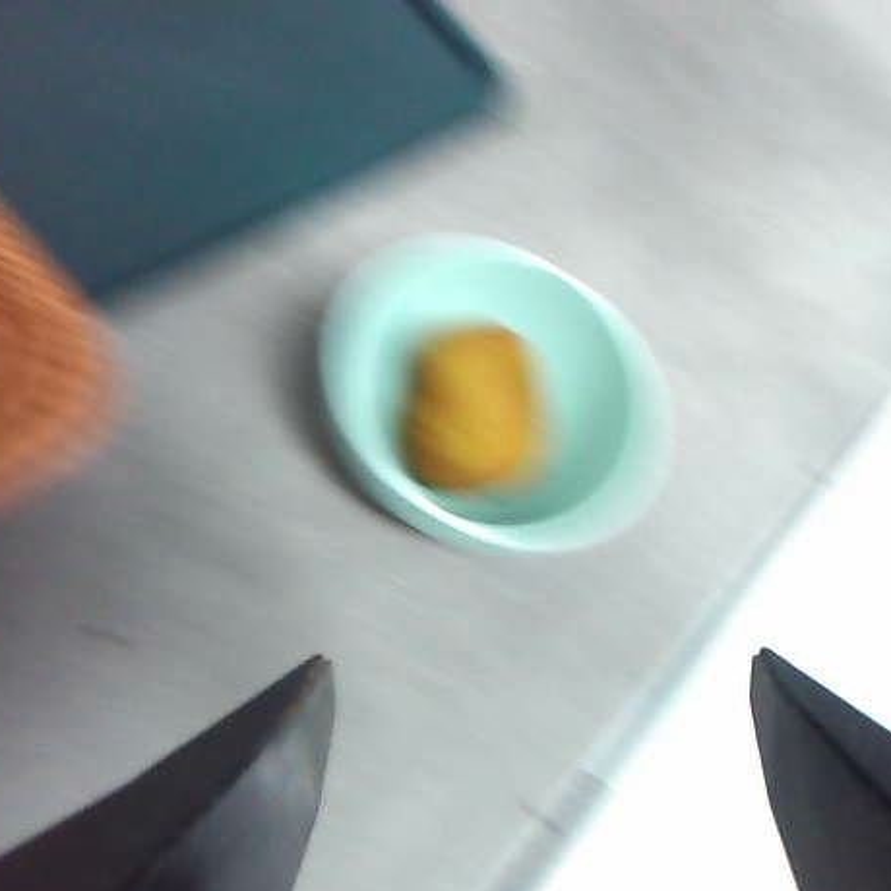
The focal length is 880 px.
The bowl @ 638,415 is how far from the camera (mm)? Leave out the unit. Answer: 341
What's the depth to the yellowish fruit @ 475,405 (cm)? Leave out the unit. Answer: 31.7
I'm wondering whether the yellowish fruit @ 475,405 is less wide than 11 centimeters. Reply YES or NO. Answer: YES
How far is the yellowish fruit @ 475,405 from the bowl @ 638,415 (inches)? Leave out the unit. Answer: 2.6
